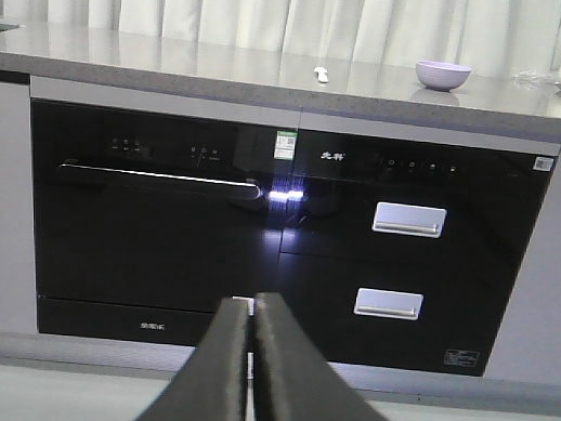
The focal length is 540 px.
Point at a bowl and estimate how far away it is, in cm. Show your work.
Pixel: (436, 74)
Edge pixels: (416, 72), (464, 80)
Size in the image = √((464 - 416)² + (80 - 72)²) = 49 px
Physical size ≈ 11.1 cm
Depth = focal length × physical size / size in the image = 540 × 11.1 / 49 = 122.3 cm
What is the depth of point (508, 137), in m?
1.195
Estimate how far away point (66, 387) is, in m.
1.386
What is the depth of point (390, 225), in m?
1.283
